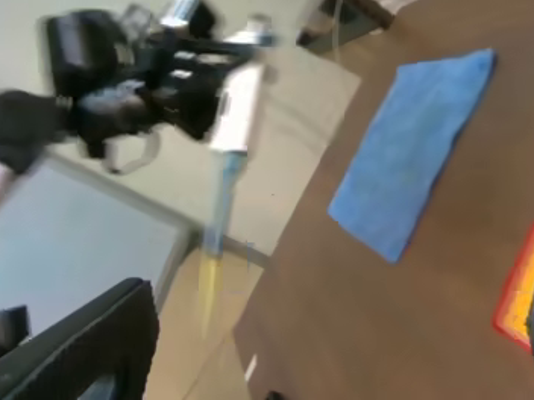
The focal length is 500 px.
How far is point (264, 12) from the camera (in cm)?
197.8
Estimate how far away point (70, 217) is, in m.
1.549
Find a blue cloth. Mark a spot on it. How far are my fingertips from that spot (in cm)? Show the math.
Where the fingertips would meet: at (343, 282), depth: about 9.9 cm
Blue cloth: at (427, 109), depth: about 74.7 cm
Ahead = object depth - fingertip depth = 74.7 - 9.9 = 64.8 cm
Right of the fingertips: about 12.8 cm
Down from the fingertips: about -6.1 cm
Distance = sqrt(ahead^2 + right^2 + down^2) = sqrt(64.8^2 + 12.8^2 + (-6.1)^2) = 66.3 cm
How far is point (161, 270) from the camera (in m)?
1.615
